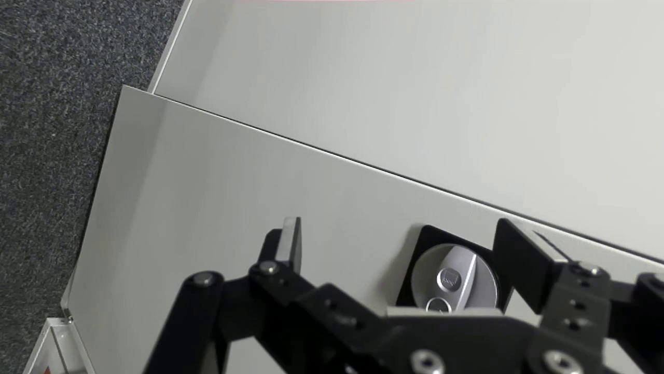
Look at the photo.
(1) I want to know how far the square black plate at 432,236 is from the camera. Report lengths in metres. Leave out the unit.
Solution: 0.323
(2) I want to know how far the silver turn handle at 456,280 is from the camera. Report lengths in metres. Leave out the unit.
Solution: 0.296
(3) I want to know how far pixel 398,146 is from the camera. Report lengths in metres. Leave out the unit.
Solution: 0.451
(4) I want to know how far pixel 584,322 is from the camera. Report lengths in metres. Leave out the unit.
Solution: 0.082
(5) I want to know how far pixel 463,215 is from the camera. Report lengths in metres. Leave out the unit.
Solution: 0.309
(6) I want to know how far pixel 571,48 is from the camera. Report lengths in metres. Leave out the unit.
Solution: 0.354
